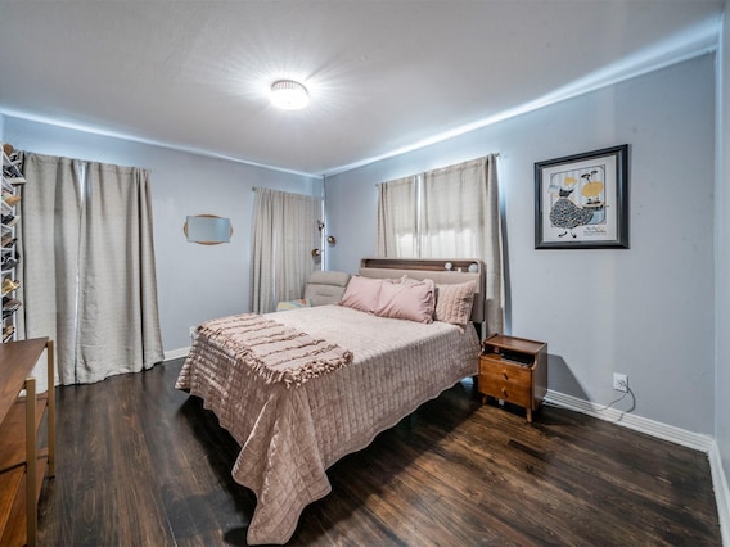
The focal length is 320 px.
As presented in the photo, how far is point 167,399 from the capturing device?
8.62 ft

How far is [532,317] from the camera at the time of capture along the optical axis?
2.81m

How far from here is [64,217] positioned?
2.90 m

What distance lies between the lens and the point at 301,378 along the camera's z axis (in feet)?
5.17

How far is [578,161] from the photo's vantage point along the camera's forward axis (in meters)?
2.51

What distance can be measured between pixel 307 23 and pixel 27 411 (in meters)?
2.14

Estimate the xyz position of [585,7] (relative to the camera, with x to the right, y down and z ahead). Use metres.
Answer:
(1.10, -1.34, 1.66)

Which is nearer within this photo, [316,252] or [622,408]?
[622,408]

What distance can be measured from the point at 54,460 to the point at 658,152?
4145 millimetres

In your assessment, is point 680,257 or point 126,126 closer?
point 680,257

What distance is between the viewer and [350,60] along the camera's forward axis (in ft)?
6.63

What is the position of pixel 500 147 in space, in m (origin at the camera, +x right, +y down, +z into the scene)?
(1.23, -1.16, 2.99)

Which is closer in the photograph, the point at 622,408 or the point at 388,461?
the point at 388,461

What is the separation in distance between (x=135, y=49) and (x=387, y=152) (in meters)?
2.62

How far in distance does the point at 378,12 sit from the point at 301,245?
3.42m

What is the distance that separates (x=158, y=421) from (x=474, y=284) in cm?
276

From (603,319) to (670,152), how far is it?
3.88 ft

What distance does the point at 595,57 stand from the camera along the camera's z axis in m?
2.08

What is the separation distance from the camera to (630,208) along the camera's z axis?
2315 millimetres

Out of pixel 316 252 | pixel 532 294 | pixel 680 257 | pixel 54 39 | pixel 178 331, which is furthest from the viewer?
pixel 316 252

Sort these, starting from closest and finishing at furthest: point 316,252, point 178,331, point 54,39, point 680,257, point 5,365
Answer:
point 5,365 < point 54,39 < point 680,257 < point 178,331 < point 316,252

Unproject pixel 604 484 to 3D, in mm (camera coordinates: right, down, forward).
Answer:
(1284, 1140, 1778)

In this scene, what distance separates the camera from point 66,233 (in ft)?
9.57
